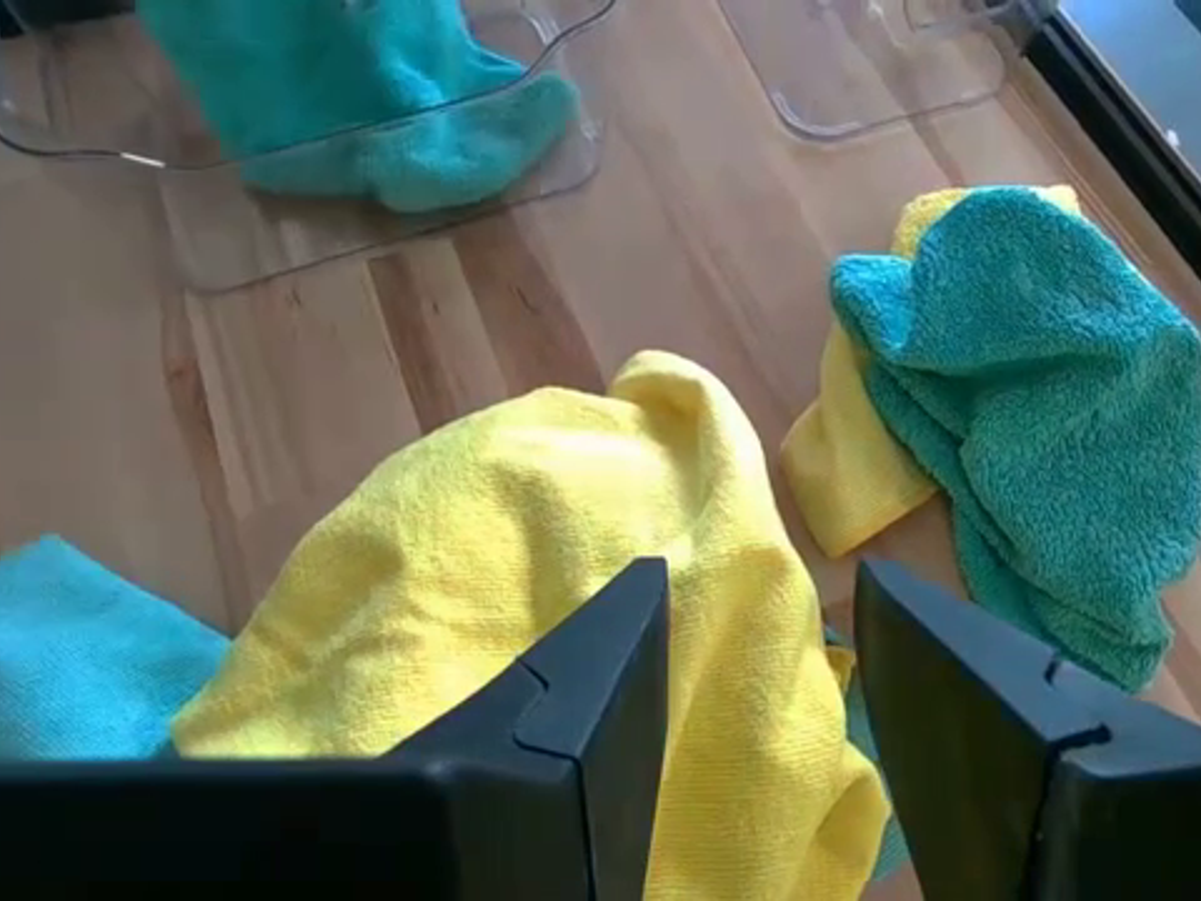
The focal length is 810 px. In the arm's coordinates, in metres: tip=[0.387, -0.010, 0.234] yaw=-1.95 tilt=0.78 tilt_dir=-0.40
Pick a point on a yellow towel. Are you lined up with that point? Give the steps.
Yellow towel: pixel (529, 551)
Going straight down, the gripper lands at: (718, 720)
Error right in the image ≈ -0.066 m
Error up in the image ≈ 0.058 m
Image right, in the arm's axes = (cos(yaw), sin(yaw)) = (cos(-1.95), sin(-1.95)) = (-0.370, -0.929)
Image up, in the arm's axes = (-sin(yaw), cos(yaw)) = (0.929, -0.370)
Move = error right · image right + error up · image up = -0.066 · (-0.370, -0.929) + 0.058 · (0.929, -0.370) = (0.078, 0.040) m
Goal = tip + move = (0.387, -0.010) + (0.078, 0.040) = (0.465, 0.030) m
Length of the move = √(0.078² + 0.040²) = 0.088 m
Lined up (within 0.02 m)? 0.088 ≥ 0.02, so no
